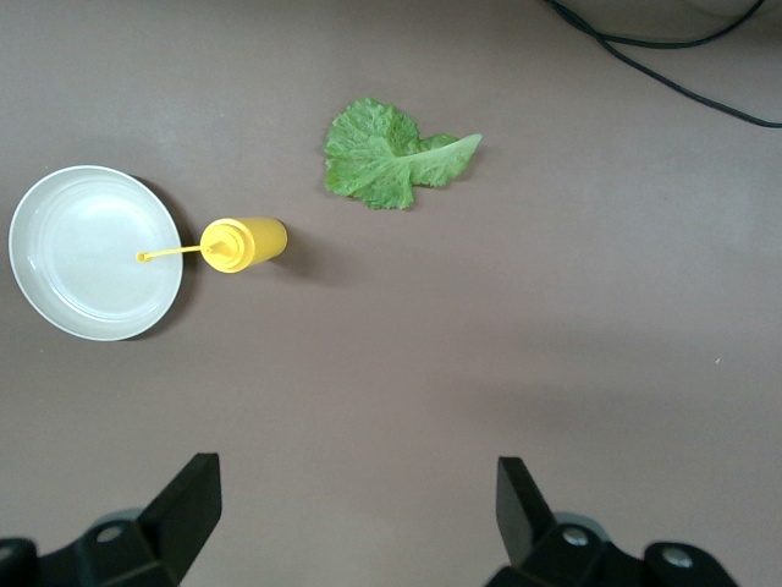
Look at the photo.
The Euclidean distance from the gripper fingertips to the green lettuce leaf is 41.0 centimeters.
